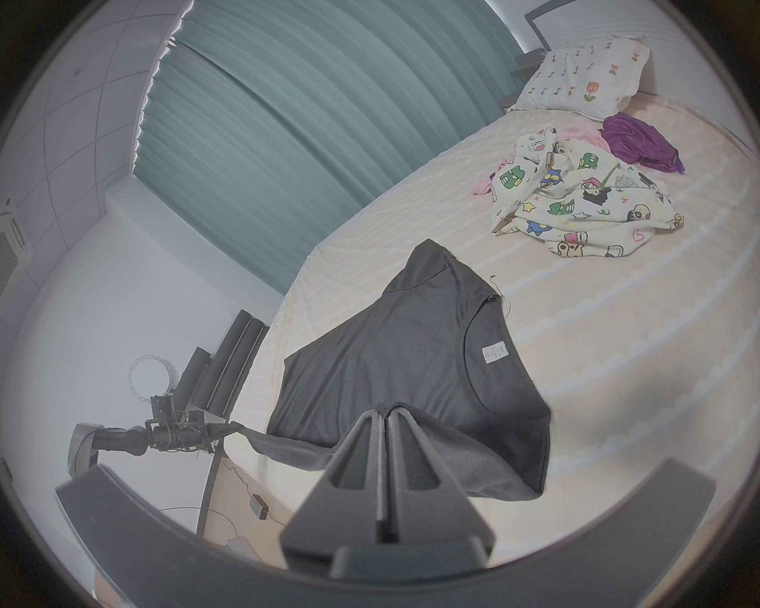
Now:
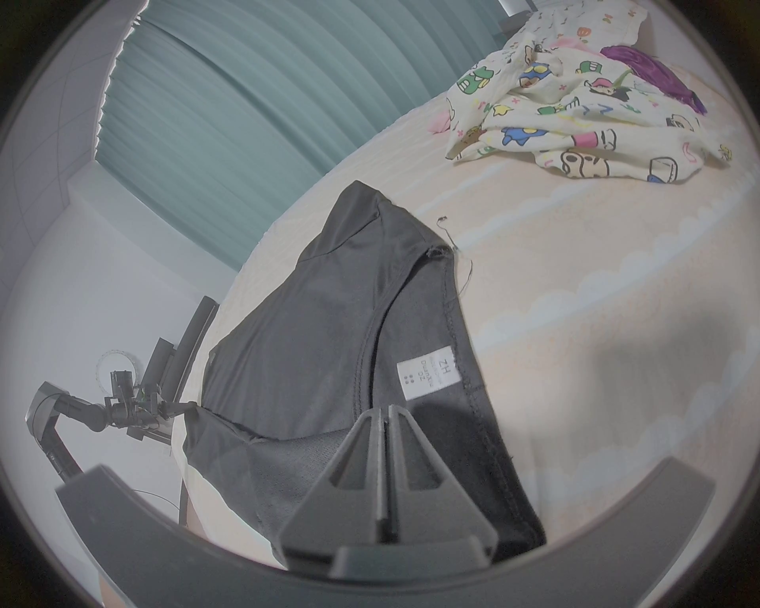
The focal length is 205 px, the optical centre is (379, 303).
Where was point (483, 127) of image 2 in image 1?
[515, 214]
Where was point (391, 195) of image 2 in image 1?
[454, 251]
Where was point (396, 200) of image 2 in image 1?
[458, 256]
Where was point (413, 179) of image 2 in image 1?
[467, 239]
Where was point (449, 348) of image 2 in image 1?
[502, 342]
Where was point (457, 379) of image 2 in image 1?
[507, 354]
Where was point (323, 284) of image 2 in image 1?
[414, 310]
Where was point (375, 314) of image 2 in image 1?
[461, 329]
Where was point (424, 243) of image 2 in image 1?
[486, 292]
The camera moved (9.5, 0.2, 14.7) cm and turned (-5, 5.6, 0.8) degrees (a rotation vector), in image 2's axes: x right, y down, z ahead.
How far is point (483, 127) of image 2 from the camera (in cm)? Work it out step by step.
In image 1: (515, 214)
Lens distortion: too large to triangulate
Depth by eye ≈ 16.0 cm
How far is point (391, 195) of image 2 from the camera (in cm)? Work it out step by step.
In image 1: (454, 251)
Lens distortion: too large to triangulate
Depth by eye ≈ 27.1 cm
